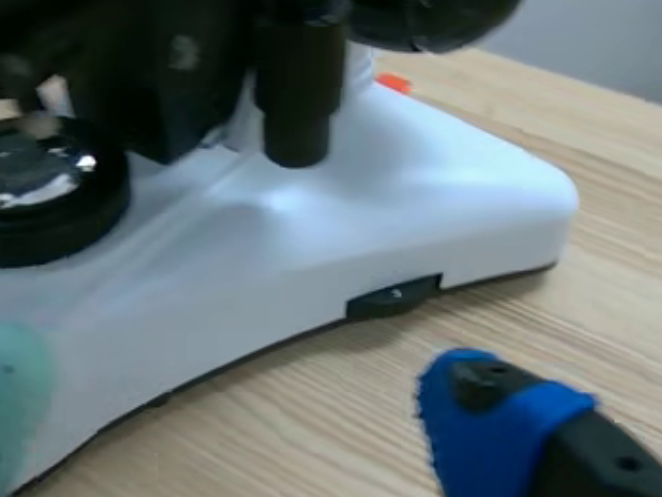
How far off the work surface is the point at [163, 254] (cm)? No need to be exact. about 7 centimeters
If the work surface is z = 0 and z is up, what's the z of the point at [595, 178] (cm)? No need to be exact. about 0 centimeters
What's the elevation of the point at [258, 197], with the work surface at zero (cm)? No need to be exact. about 6 centimeters
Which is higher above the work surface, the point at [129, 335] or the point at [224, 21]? the point at [224, 21]
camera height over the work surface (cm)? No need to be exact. about 22 centimeters
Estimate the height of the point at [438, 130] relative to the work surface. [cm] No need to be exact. about 6 centimeters
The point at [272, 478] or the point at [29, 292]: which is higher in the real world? the point at [29, 292]
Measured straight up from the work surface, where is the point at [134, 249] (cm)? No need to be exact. about 7 centimeters
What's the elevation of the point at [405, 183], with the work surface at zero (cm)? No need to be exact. about 5 centimeters
